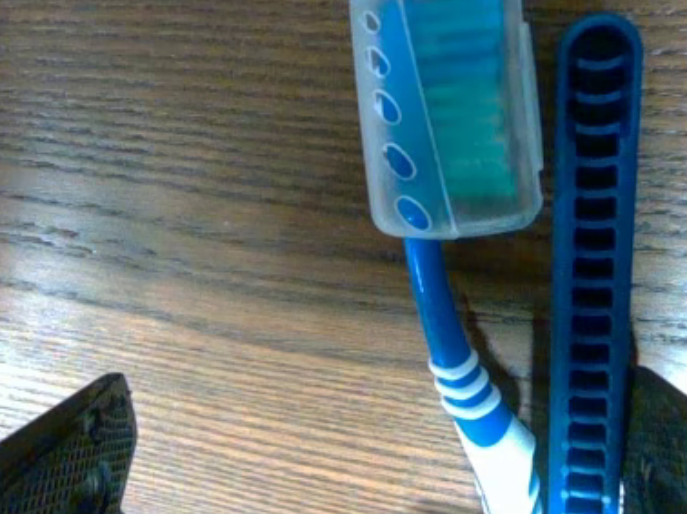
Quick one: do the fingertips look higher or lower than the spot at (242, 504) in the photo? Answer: In the photo, the fingertips appear higher than the spot at (242, 504).
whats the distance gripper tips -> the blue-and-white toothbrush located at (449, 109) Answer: About 2.0 inches from the blue-and-white toothbrush located at (449, 109).
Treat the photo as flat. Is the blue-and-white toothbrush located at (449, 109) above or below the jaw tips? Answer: In the photo, the blue-and-white toothbrush located at (449, 109) is above the jaw tips.
